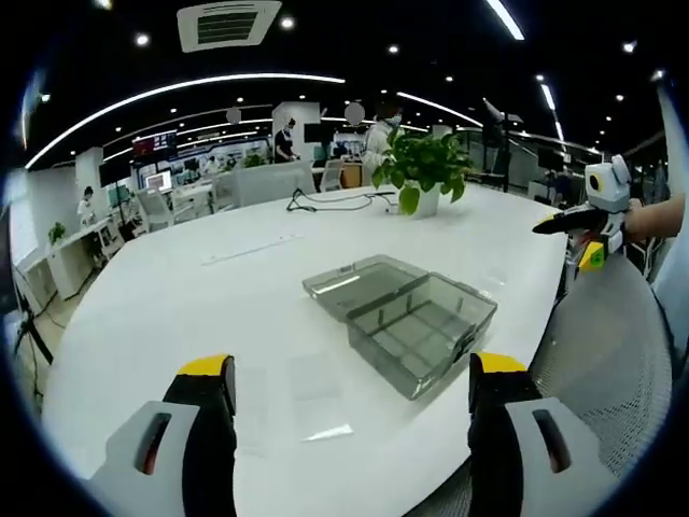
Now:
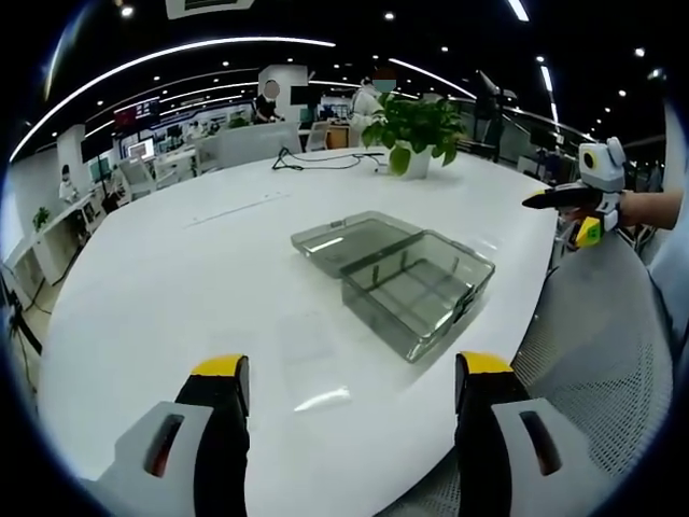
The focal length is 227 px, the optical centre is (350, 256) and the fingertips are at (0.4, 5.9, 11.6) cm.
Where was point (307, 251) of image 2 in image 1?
[314, 293]
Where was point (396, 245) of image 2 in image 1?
[402, 288]
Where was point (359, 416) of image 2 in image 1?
[361, 449]
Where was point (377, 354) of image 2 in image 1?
[380, 394]
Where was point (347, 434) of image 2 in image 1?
[350, 465]
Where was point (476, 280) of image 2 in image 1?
[478, 319]
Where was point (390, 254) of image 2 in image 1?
[396, 298]
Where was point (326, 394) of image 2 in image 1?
[331, 428]
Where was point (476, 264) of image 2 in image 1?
[479, 303]
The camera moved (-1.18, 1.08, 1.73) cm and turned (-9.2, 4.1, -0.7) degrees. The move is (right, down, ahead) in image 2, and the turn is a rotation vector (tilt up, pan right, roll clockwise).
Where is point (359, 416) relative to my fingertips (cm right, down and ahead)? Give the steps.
Match in image 1: (361, 449)
Lens distortion: too large to triangulate
Depth ≈ 15.1 cm
Right of the camera ≈ 0.7 cm
Down from the camera ≈ 12.9 cm
From the fingertips = (right, down, depth) − fingertips = (0.7, 12.9, 15.1) − (0.4, 5.9, 11.6) = (0.3, 7.0, 3.5) cm
Would closing now pinch that exact spot? no
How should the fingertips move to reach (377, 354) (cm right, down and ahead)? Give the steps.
Match in image 1: (380, 394)
Lens distortion: too large to triangulate
Depth ≈ 20.1 cm
Right of the camera ≈ 2.6 cm
Down from the camera ≈ 9.3 cm
From the fingertips = (right, down, depth) − fingertips = (2.6, 9.3, 20.1) − (0.4, 5.9, 11.6) = (2.2, 3.4, 8.5) cm
Would closing now pinch that exact spot? no
